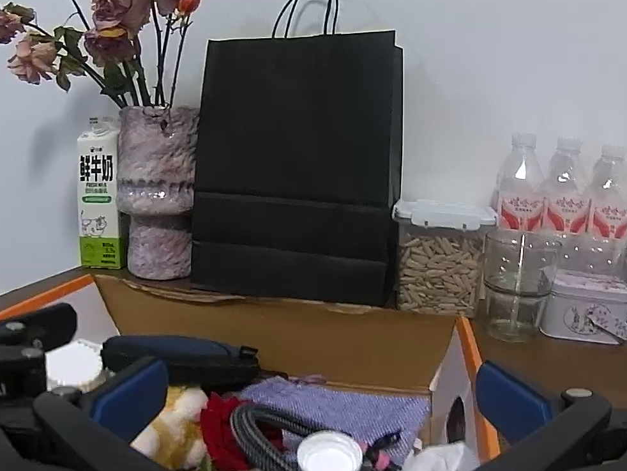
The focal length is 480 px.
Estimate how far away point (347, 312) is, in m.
0.37
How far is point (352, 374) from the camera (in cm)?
38.0
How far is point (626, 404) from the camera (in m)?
0.34
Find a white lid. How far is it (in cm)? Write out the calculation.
Pixel: (423, 213)
Edges: (393, 210), (496, 220)
Span in pixels = √((496 − 393)² + (220 − 210)²) = 103 px
Actual span ≈ 12.1 cm
Distance from the camera = focal length × actual span ÷ span in pixels = 480 × 12.1 ÷ 103 = 56.4 cm
